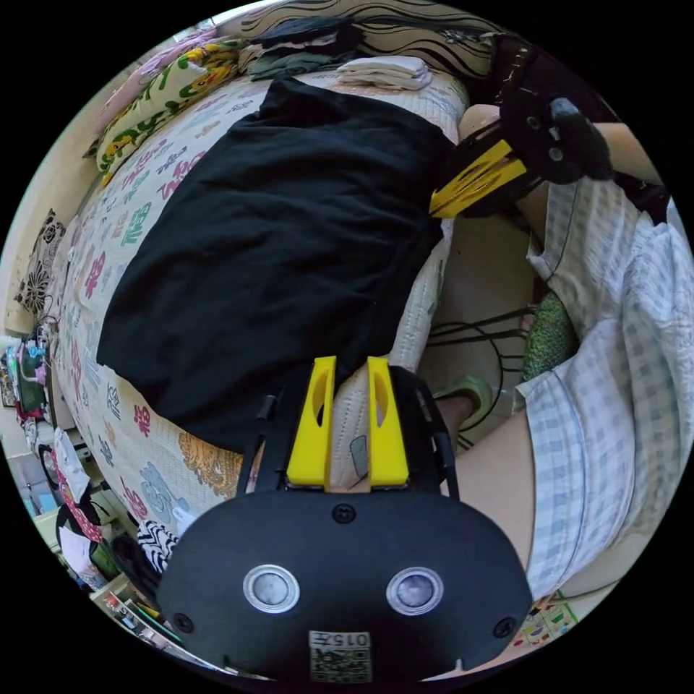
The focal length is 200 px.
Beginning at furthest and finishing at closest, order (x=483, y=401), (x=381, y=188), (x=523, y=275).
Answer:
(x=523, y=275) → (x=483, y=401) → (x=381, y=188)

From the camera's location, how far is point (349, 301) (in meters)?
0.22

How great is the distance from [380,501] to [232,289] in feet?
0.87

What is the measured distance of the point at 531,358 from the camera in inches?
8.55

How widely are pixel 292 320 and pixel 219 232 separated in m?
0.18

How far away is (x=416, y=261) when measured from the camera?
230 millimetres

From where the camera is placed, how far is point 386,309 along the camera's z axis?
0.23 meters

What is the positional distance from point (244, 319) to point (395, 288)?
18.4 cm

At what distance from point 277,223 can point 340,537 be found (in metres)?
0.29

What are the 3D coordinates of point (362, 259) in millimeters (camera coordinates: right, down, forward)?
(16, -109, 219)

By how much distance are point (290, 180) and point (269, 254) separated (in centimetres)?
12.1

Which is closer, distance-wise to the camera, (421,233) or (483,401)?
(421,233)

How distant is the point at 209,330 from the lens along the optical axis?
0.23m

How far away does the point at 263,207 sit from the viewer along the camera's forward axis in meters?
0.22

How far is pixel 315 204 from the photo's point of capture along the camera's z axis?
215 millimetres

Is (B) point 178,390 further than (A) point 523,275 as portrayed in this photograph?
No

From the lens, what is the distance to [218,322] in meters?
0.23

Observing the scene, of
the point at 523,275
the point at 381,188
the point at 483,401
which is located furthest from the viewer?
the point at 523,275

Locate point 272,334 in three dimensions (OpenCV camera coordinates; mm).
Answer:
(-88, -23, 224)

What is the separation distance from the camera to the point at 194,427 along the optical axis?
216mm

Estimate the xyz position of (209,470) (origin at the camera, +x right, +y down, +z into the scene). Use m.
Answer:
(-0.210, 0.174, 0.232)

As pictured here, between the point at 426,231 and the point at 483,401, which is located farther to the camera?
the point at 483,401

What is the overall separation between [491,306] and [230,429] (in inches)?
44.87
